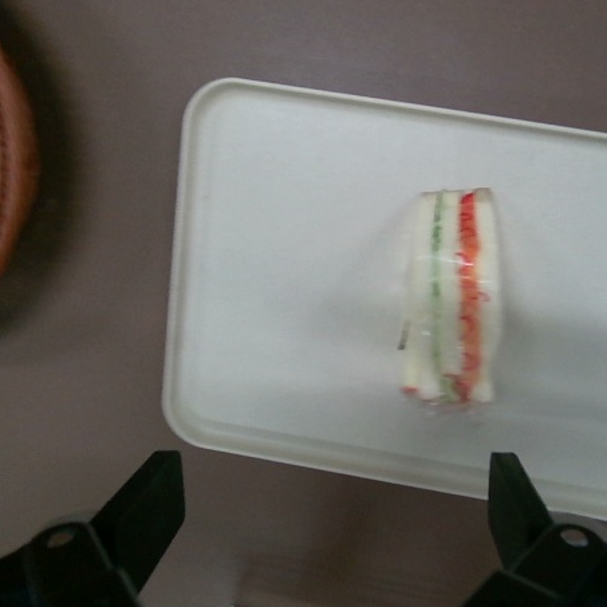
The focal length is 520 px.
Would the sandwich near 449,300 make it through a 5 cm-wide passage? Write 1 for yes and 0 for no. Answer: 0
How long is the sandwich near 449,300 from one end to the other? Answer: around 14.6 cm
